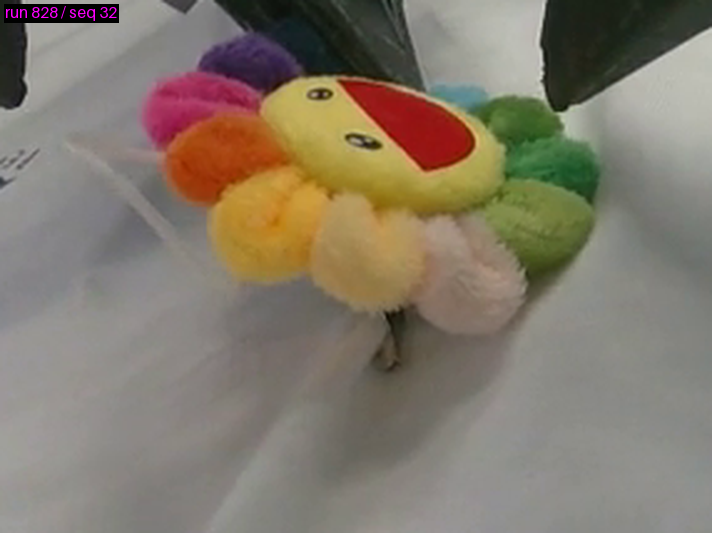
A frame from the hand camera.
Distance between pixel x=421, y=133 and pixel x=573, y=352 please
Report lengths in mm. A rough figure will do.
43 mm.

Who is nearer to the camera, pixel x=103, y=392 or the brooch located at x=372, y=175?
The brooch located at x=372, y=175.

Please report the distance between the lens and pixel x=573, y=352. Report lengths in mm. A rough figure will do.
125 mm.

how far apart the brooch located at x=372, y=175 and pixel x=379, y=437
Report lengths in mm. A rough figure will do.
37 mm.

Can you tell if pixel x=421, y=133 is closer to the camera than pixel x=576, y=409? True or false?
False.

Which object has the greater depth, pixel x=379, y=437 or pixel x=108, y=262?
Pixel x=108, y=262.

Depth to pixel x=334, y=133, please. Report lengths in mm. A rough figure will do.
144 mm.

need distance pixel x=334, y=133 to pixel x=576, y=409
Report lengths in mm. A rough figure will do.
54 mm.

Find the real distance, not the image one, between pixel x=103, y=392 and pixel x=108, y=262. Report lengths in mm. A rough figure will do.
48 mm.

